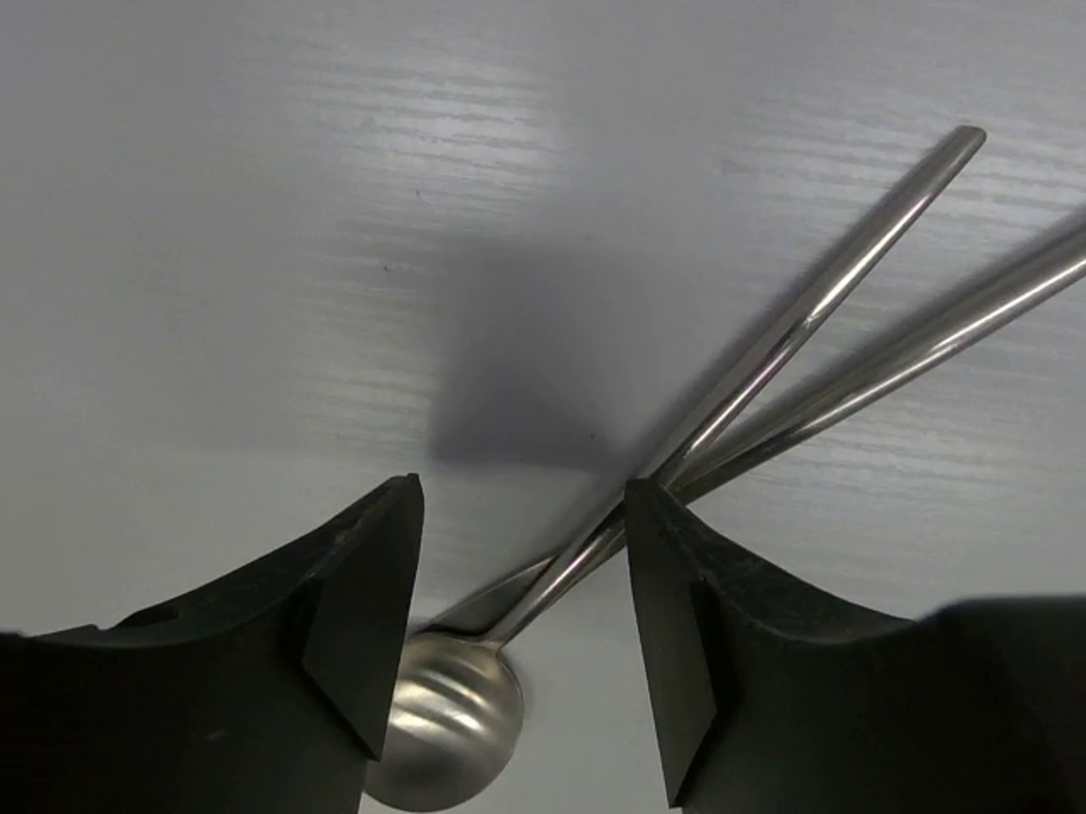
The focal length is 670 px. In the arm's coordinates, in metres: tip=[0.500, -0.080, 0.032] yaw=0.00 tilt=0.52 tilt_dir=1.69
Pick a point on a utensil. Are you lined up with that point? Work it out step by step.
Utensil: pixel (459, 702)
Where the gripper would land: (527, 463)
Gap right in the image: about -0.020 m
Gap up in the image: about -0.068 m
Image right, in the arm's axes = (cos(yaw), sin(yaw)) = (cos(0.00), sin(0.00)) = (1.000, 0.000)
Image up, in the arm's axes = (-sin(yaw), cos(yaw)) = (0.000, 1.000)
Move = gap right * image right + gap up * image up = -0.020 * (1.000, 0.000) + (-0.068) * (0.000, 1.000) = (-0.020, -0.068) m
New position = tip + move = (0.500, -0.080) + (-0.020, -0.068) = (0.480, -0.148) m
Length of the move = sqrt((-0.020)^2 + (-0.068)^2) = 0.071 m
Lined up (within 0.02 m)? 0.071 >= 0.02, so no
